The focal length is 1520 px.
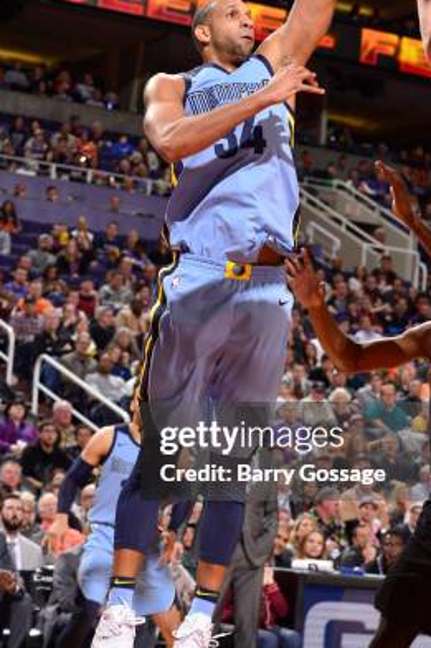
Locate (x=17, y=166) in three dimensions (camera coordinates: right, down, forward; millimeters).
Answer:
(-3307, -2631, 25334)

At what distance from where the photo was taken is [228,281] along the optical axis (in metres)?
5.20

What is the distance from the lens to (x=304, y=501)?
41.9 ft

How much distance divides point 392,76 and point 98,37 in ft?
21.6

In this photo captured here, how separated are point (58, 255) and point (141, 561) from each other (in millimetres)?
15477

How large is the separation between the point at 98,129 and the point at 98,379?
471 inches

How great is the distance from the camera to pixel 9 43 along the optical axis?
114ft

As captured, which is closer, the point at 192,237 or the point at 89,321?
the point at 192,237

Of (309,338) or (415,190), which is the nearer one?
(309,338)

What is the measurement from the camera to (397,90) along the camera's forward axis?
119 ft

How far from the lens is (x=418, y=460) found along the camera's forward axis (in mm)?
7837

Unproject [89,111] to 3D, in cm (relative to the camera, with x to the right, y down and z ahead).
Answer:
(-247, -417, 2979)

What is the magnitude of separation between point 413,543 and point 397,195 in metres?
1.43

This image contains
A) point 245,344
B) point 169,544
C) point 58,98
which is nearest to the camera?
point 245,344

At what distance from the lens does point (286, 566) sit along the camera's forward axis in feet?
41.0

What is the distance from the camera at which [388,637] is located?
17.3 feet

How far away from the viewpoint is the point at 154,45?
108 ft

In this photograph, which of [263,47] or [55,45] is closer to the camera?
[263,47]

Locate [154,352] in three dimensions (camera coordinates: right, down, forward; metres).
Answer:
(-0.21, 0.10, 5.29)

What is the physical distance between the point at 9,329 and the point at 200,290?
11544 millimetres

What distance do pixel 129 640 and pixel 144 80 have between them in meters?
28.5

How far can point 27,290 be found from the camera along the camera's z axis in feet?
62.0

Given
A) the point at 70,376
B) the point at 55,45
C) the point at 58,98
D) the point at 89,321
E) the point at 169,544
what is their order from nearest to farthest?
the point at 169,544 < the point at 70,376 < the point at 89,321 < the point at 58,98 < the point at 55,45
